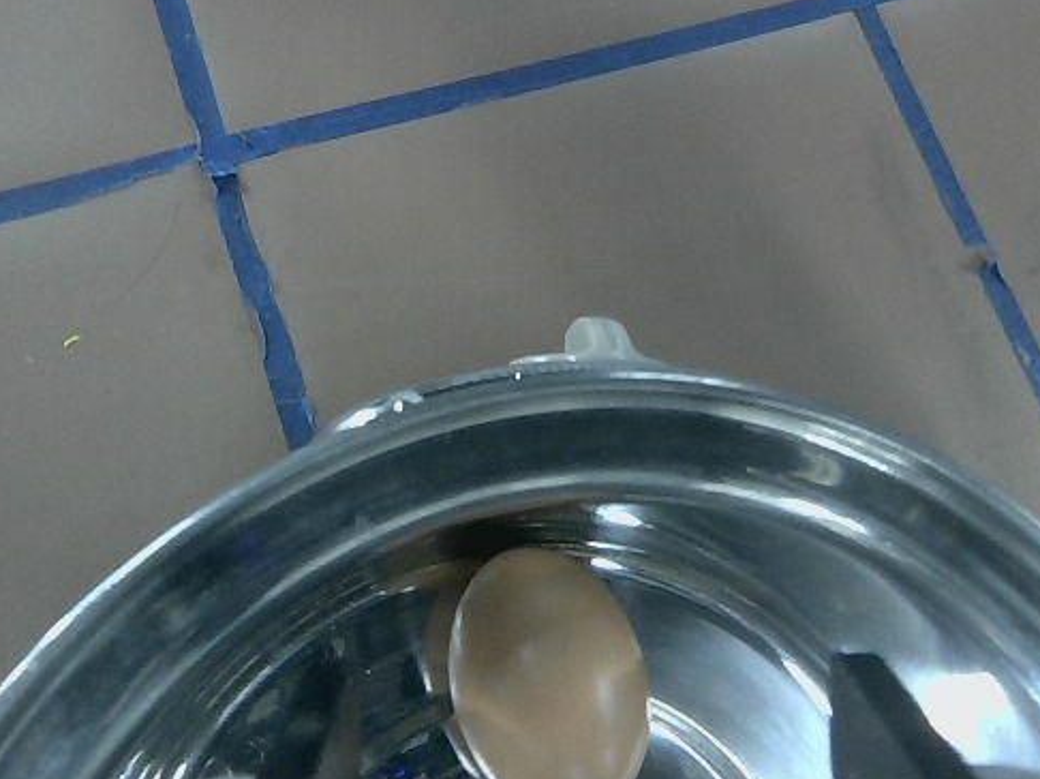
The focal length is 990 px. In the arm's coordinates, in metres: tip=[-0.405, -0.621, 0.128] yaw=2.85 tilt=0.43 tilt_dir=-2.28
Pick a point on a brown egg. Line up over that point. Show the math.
Brown egg: at (546, 668)
Where the gripper would land: (521, 685)
Offset right in the picture ≈ 0.005 m
Offset up in the picture ≈ 0.004 m
Picture right, in the arm's axes = (cos(yaw), sin(yaw)) = (cos(2.85), sin(2.85)) = (-0.958, 0.287)
Picture up, in the arm's axes = (-sin(yaw), cos(yaw)) = (-0.287, -0.958)
Move = offset right * picture right + offset up * picture up = 0.005 * (-0.958, 0.287) + 0.004 * (-0.287, -0.958) = (-0.006, -0.002) m
Target = tip + move = (-0.405, -0.621) + (-0.006, -0.002) = (-0.411, -0.623) m
Length of the move = sqrt((-0.006)^2 + (-0.002)^2) = 0.006 m
Lined up before moving (within 0.02 m)? 0.006 < 0.02, so yes
